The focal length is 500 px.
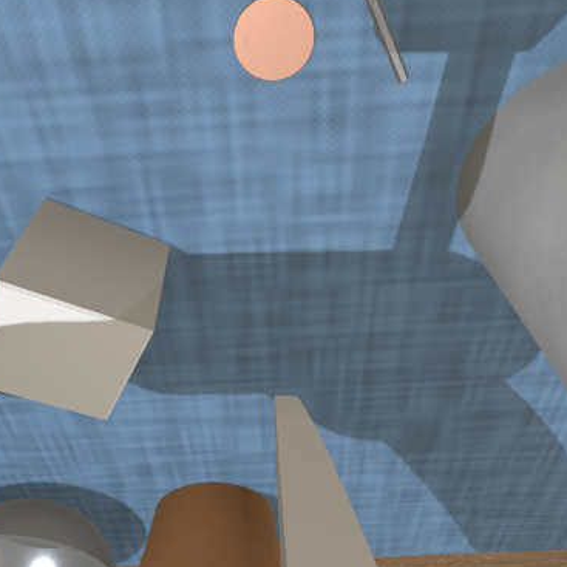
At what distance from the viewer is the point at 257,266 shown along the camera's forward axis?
0.178 metres

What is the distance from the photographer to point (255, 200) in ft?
0.527

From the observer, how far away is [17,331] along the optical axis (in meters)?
0.132

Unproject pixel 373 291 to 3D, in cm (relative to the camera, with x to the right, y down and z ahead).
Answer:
(3.2, 0.2, 18.9)

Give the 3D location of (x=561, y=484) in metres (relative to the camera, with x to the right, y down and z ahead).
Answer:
(0.141, 0.101, 0.282)

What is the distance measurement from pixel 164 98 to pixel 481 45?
88 millimetres

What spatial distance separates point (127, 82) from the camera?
0.133m

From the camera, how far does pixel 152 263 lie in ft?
0.513

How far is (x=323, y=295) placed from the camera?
0.189 m

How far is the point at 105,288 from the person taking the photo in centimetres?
13.9

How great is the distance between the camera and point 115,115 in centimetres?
13.9
